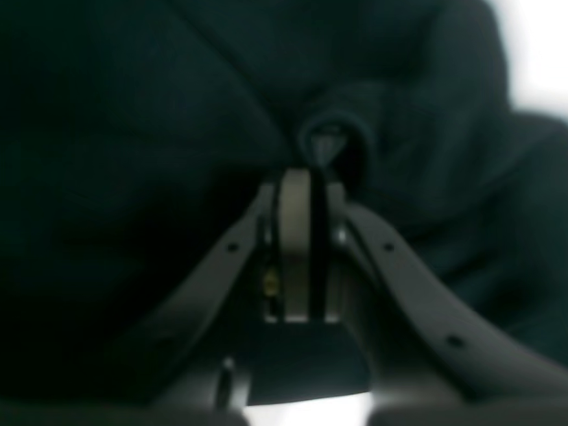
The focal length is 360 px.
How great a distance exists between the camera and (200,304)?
6.7 centimetres

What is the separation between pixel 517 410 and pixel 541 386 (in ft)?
0.047

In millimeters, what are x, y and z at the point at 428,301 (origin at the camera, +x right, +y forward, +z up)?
(26, 63, -16)

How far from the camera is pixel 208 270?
77 millimetres

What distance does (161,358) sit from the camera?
2.15 inches

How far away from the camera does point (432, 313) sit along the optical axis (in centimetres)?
6.0

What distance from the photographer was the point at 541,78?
181 millimetres

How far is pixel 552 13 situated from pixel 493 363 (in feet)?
0.711

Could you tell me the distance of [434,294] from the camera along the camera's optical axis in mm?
64

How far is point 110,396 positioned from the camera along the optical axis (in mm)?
48

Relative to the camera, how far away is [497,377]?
0.047 metres

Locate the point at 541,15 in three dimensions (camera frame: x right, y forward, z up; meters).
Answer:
(0.139, 0.180, 0.107)

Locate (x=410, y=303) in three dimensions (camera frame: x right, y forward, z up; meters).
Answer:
(0.023, 0.063, -0.016)

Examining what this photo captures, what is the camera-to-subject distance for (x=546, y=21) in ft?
0.589

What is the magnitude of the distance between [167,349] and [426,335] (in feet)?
0.134
